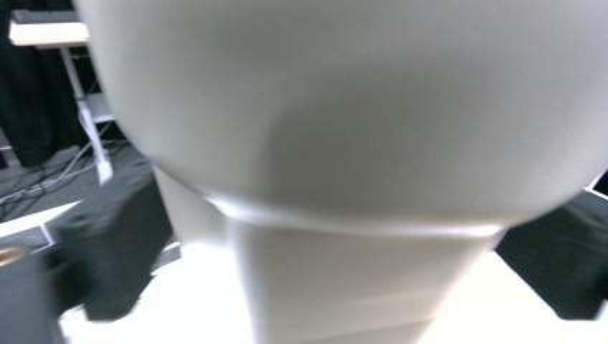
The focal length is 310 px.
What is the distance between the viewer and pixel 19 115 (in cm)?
147.4

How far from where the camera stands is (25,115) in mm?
1497

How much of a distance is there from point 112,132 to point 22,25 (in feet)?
2.510

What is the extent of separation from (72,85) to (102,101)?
5.61 inches

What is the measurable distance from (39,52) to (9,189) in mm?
675

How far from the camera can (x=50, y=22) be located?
1.202m

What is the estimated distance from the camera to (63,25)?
1.210 meters

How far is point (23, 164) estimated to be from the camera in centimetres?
159.9

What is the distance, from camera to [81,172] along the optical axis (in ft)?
5.385

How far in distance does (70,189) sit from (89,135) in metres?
0.290

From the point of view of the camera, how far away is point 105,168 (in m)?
1.631

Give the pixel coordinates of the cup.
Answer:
(337, 144)

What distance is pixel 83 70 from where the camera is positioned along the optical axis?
153.4 centimetres

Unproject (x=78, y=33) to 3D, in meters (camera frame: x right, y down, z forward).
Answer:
(-0.874, -0.536, 1.193)

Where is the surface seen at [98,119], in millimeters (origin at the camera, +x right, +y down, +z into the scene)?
(-1074, -275, 1610)
